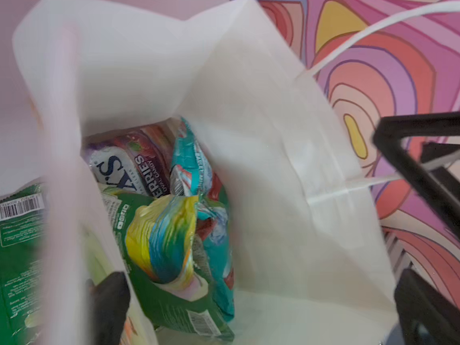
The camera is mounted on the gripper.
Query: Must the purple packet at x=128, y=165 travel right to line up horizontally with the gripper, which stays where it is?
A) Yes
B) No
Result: A
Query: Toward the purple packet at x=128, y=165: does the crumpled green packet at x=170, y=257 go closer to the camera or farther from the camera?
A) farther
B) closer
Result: A
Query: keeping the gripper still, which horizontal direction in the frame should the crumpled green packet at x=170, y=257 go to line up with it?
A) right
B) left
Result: A
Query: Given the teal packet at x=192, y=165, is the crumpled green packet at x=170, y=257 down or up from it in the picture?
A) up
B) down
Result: B
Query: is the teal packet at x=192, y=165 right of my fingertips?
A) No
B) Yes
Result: A
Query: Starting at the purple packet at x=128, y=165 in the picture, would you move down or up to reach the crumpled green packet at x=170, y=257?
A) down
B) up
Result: A
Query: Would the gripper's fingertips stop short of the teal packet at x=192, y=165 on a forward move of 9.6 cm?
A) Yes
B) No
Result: A
